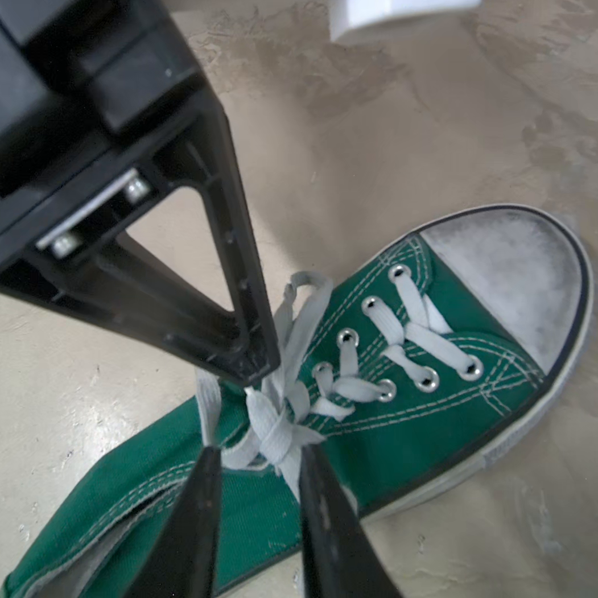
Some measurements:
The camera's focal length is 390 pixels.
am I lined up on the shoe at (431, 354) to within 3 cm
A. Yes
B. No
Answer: B
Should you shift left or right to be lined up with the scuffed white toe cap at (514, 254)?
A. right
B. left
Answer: A
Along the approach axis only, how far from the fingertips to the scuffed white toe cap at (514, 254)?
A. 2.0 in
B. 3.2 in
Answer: B
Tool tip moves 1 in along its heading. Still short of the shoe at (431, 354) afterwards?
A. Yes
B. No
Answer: A
